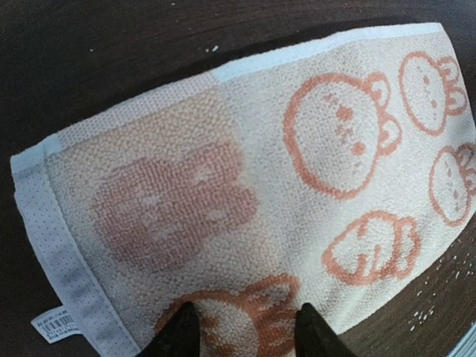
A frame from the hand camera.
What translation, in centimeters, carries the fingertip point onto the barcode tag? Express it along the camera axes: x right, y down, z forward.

(-9.2, 1.3, -0.9)

